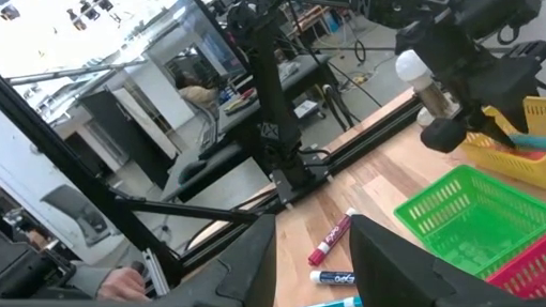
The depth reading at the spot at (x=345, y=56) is 14.9 feet.
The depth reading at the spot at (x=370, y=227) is 0.3 feet.
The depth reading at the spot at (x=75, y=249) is 12.2 feet.
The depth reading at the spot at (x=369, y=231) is 0.3 feet.
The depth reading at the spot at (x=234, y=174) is 4.1 feet.
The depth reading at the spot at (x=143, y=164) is 12.5 feet.
